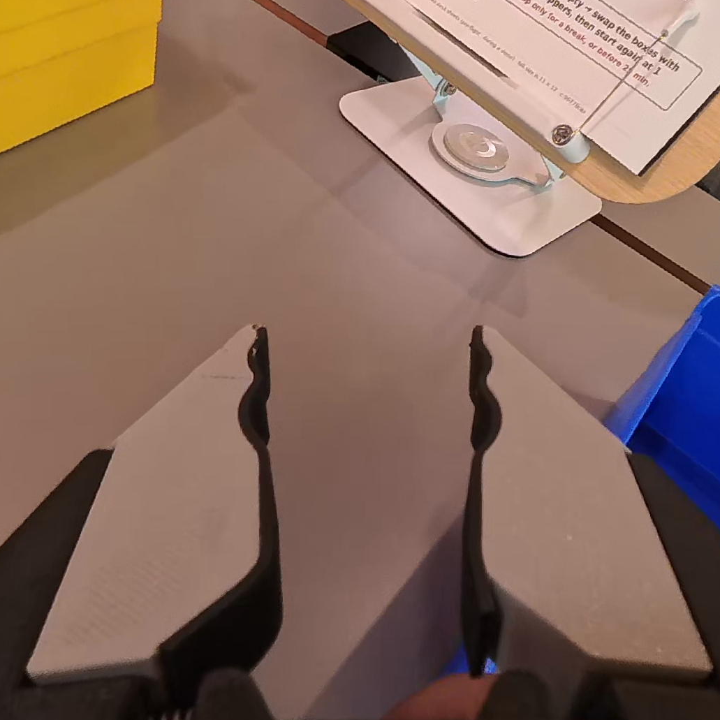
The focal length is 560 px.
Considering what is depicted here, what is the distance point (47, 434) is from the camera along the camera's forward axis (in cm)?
27.9

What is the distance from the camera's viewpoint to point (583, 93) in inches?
13.38

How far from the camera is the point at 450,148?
504 mm

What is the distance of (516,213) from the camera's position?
0.486m

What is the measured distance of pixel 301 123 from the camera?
0.488 meters

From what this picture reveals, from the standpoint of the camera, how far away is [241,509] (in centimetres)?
8.1

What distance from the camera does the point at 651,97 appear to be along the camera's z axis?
32.8 cm

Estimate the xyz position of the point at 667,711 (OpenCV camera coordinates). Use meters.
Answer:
(0.032, 0.036, 0.056)

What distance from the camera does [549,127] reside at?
342 millimetres

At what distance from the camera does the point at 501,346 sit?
0.400 ft
